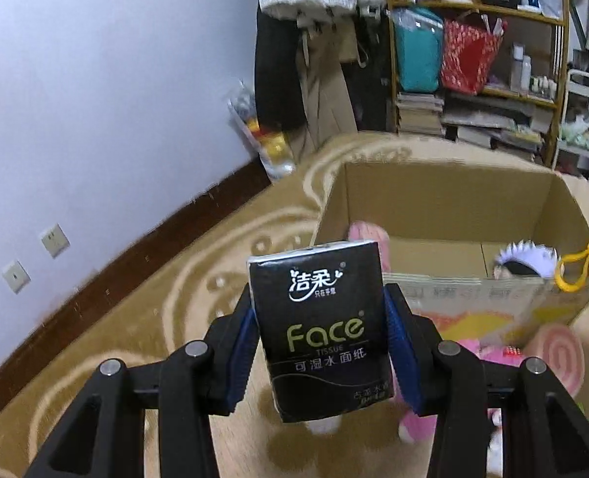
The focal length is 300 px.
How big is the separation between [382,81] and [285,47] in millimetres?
443

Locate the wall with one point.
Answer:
(82,41)

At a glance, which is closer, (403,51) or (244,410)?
(244,410)

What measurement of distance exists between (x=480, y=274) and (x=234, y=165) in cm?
120.9

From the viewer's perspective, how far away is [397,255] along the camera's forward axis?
1.108 ft

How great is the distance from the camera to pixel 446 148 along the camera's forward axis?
536 mm

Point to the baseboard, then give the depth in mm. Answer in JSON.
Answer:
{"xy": [106, 276], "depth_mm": 990}

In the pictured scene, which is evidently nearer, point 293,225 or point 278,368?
point 278,368

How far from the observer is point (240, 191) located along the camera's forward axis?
1390 mm

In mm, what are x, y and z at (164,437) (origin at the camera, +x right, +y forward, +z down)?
(-28, 49, 41)

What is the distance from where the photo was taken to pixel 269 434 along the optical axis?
8.48 inches

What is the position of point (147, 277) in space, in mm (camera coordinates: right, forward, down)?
(-594, 1116, 164)

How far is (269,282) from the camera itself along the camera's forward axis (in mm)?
98

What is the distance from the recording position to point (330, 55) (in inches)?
39.34

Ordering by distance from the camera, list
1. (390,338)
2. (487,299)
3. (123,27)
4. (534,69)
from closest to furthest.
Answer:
(390,338) → (487,299) → (123,27) → (534,69)

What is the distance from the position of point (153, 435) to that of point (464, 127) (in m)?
1.291

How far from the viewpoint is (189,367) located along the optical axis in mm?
71

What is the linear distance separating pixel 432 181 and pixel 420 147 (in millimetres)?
316

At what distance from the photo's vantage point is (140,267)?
1.092 metres

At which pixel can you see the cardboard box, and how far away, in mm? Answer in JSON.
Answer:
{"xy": [449, 207], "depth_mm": 298}
